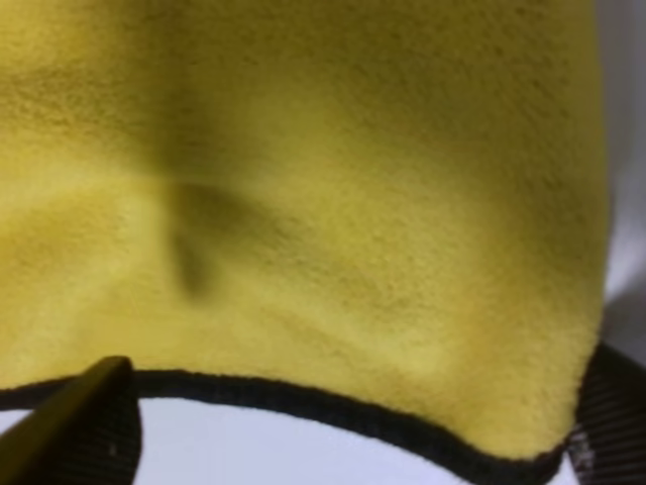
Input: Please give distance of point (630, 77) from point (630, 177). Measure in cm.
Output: 1.8 cm
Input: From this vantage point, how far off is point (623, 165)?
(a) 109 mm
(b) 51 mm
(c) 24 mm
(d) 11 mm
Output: a
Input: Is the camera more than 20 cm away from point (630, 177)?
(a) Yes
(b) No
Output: b
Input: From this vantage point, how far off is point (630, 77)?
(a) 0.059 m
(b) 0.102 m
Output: b
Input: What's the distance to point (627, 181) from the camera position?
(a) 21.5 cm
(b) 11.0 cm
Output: b
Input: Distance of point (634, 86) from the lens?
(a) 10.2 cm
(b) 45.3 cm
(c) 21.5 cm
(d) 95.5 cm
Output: a
